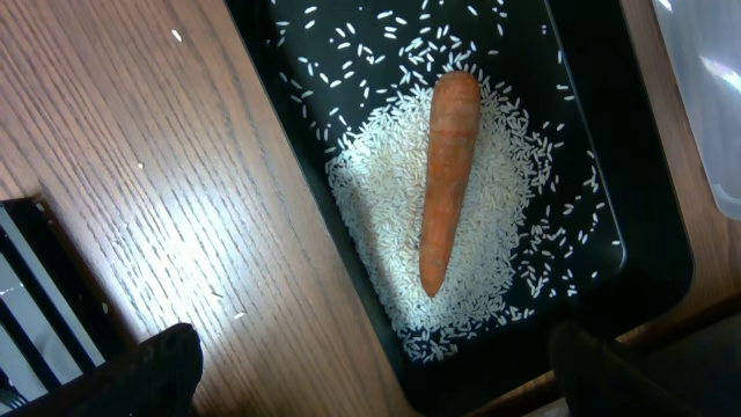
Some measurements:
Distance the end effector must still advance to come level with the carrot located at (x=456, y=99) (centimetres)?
13.7 centimetres
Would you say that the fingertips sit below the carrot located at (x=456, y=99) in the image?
yes
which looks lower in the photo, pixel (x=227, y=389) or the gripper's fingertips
pixel (x=227, y=389)
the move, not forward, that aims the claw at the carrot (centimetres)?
4.5 centimetres to the right and 3.6 centimetres up
